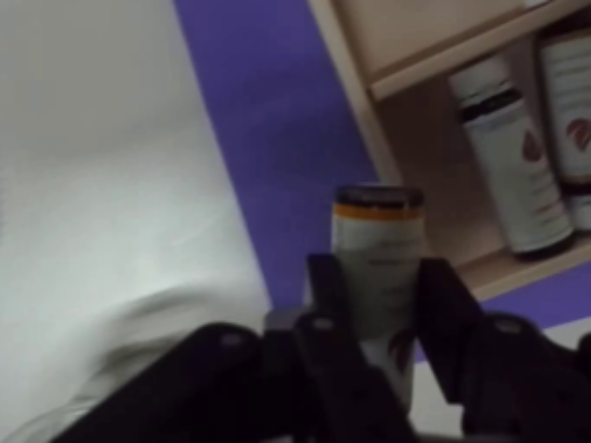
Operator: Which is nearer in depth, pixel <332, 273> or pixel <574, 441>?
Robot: pixel <574, 441>
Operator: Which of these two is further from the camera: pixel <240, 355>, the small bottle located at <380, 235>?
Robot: the small bottle located at <380, 235>
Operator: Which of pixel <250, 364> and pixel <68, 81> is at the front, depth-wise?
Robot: pixel <250, 364>
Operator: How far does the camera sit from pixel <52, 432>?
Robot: ~28.9 centimetres
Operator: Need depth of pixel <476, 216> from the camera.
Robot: ~26.6 centimetres
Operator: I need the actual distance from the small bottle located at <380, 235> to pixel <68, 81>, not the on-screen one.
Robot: ~16.8 centimetres
